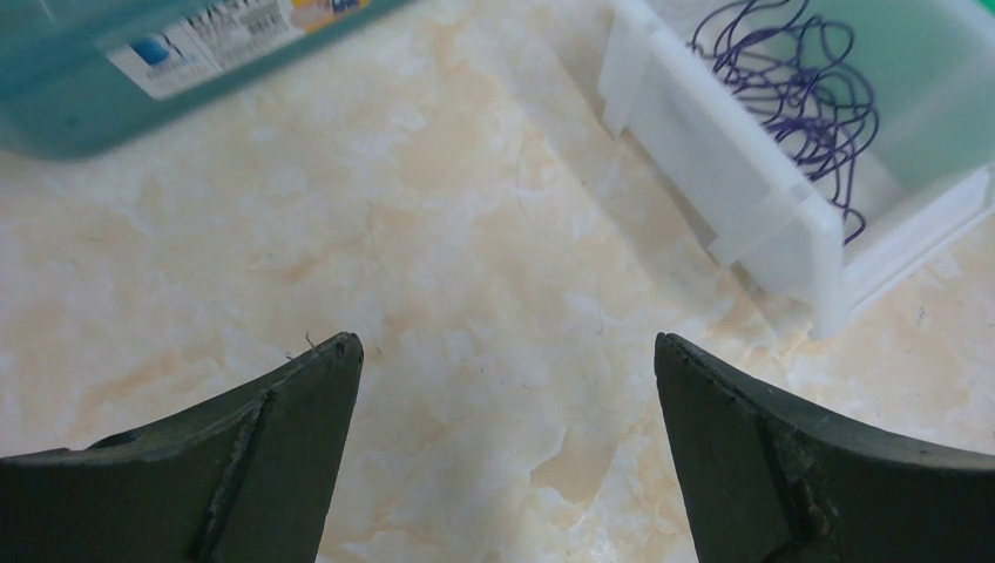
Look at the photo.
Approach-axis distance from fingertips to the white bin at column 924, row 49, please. 13.0 cm forward.
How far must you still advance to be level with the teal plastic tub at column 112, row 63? 13.6 cm from the fingertips.
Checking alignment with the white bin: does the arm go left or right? I'd say right.
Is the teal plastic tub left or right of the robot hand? Should be left.
